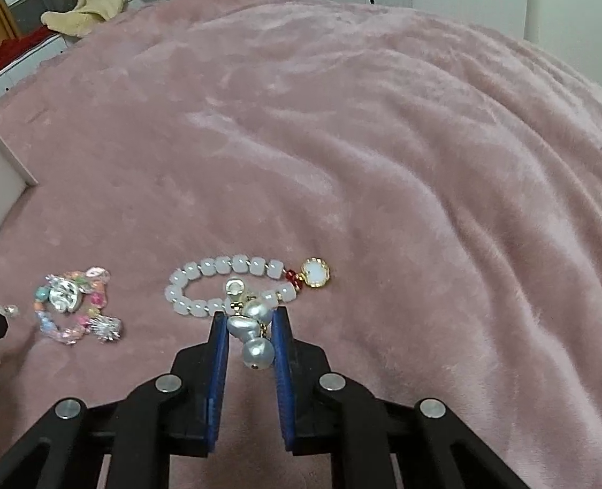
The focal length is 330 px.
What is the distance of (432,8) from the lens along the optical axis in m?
0.770

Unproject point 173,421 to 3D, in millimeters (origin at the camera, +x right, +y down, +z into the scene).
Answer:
(-29, 43, 65)

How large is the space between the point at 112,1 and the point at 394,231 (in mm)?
1893

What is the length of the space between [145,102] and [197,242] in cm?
24.4

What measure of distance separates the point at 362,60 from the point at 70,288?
355mm

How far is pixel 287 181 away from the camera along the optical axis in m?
0.225

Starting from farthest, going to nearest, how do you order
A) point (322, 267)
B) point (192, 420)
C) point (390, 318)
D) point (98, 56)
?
point (98, 56) → point (322, 267) → point (390, 318) → point (192, 420)

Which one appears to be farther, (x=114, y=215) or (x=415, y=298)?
(x=114, y=215)

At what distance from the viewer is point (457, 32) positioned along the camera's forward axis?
33.9cm

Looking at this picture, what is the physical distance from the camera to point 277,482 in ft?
0.372

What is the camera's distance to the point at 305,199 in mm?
213

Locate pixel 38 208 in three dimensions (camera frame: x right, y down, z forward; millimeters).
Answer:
(-262, -36, 252)

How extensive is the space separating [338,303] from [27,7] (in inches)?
97.41

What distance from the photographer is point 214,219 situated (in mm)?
213

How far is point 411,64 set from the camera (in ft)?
0.973

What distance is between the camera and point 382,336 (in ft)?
0.506

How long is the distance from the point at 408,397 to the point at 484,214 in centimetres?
11.6

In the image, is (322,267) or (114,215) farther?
(114,215)

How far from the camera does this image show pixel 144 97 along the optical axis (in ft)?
1.131

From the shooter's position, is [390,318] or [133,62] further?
[133,62]

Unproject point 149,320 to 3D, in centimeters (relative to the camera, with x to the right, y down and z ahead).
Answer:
(-8.7, 4.5, 17.2)

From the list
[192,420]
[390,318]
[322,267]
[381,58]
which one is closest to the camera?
[192,420]
